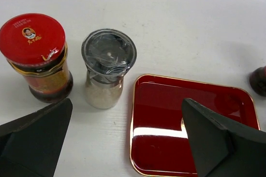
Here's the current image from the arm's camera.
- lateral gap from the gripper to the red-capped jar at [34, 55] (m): left: 0.093
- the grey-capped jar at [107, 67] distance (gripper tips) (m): 0.067
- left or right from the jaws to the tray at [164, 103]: right
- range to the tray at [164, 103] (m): 0.342
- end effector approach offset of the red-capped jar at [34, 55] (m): 0.057
